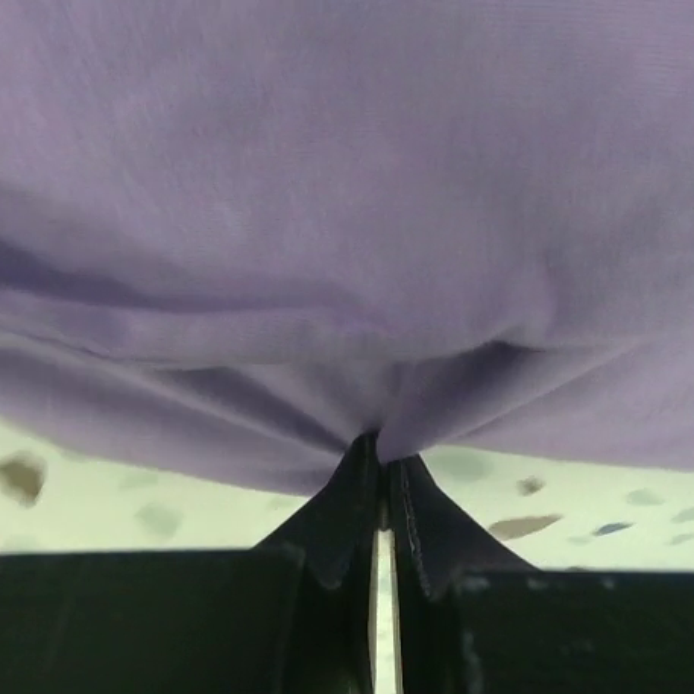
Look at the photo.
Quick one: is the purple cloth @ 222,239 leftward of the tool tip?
yes

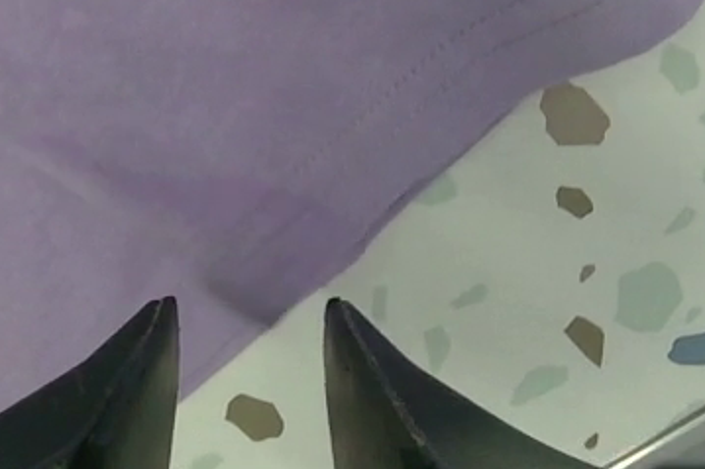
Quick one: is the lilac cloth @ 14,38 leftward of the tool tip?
yes

